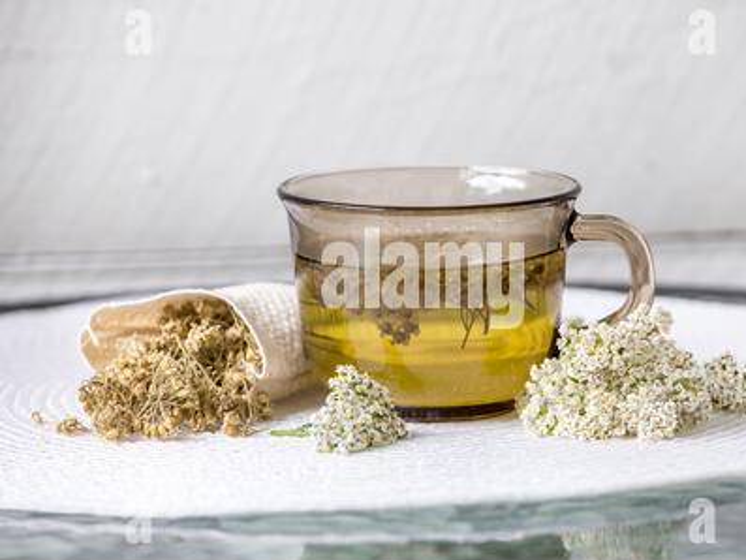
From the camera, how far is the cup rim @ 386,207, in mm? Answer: That's 661 mm.
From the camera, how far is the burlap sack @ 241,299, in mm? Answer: That's 700 mm.
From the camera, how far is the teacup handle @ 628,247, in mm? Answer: That's 704 mm.
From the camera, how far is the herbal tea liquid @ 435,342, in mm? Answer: That's 667 mm.
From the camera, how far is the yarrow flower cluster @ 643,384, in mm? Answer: That's 664 mm.
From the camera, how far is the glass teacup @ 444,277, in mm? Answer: That's 664 mm.
